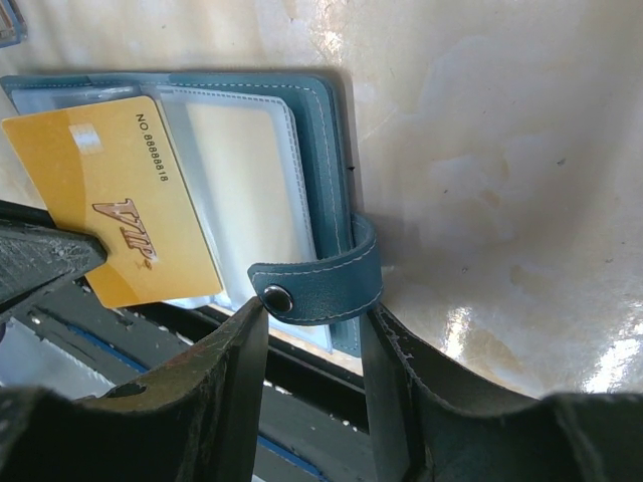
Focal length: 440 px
**Question:** What's the camera's distance to the card holder @ (327, 121)?
**Answer:** 4.4 inches

**Question:** Which one is deeper in the image, the spot at (265, 23) or the spot at (155, 185)?
**Answer:** The spot at (155, 185)

**Question:** Tell me how far into the scene the gold VIP card @ (116, 202) sits, measured from the camera.
**Answer:** 6.3 inches

**Question:** Quick check: how far is the card holder @ (327, 121) from the gold VIP card @ (116, 202)?
**Answer:** 3.7 inches

